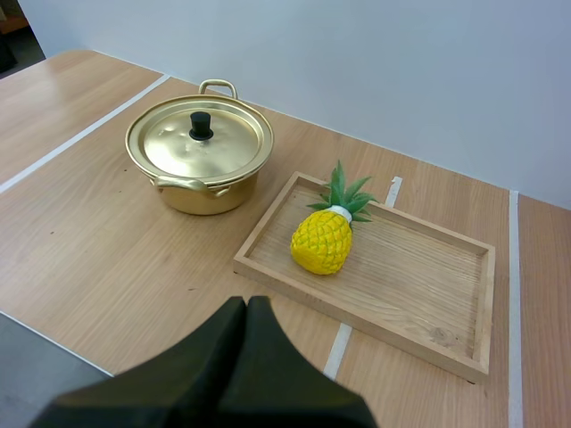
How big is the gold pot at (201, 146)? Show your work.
Actual size ≈ 16.6 cm
Edge pixels: (169, 100), (245, 200)
Size in pixels = √((245 - 169)² + (200 - 100)²) = 126 px
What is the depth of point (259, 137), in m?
0.431
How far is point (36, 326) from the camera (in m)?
0.324
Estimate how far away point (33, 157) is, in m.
0.471
